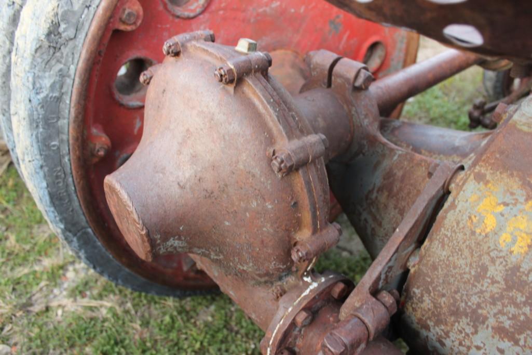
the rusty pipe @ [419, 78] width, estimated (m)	0.06
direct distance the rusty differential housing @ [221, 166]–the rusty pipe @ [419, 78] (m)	0.61
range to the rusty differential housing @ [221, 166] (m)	1.09
